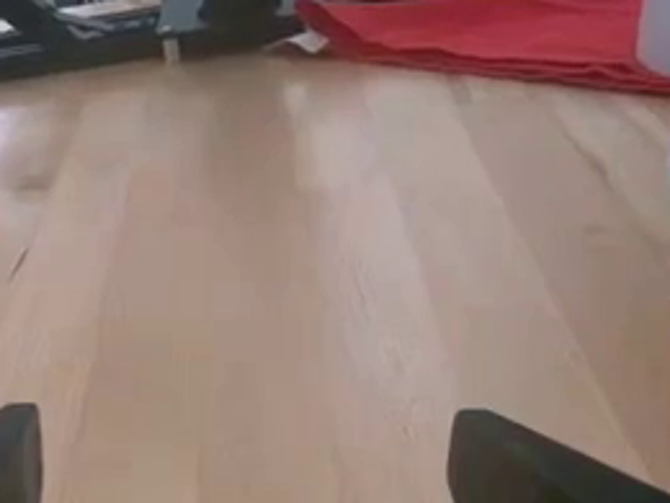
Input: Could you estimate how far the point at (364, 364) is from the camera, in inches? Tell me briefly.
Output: The estimated depth of the point at (364, 364) from the camera is 12.9 in.
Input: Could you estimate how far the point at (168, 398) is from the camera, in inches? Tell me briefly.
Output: The estimated depth of the point at (168, 398) from the camera is 12.4 in.
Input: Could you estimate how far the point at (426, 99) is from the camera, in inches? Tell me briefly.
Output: The estimated depth of the point at (426, 99) from the camera is 21.1 in.
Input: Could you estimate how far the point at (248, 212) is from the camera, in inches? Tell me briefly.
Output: The estimated depth of the point at (248, 212) from the camera is 17.1 in.
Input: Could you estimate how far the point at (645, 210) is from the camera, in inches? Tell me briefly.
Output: The estimated depth of the point at (645, 210) from the camera is 16.1 in.
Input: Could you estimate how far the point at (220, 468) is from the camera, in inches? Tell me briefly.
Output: The estimated depth of the point at (220, 468) from the camera is 11.2 in.
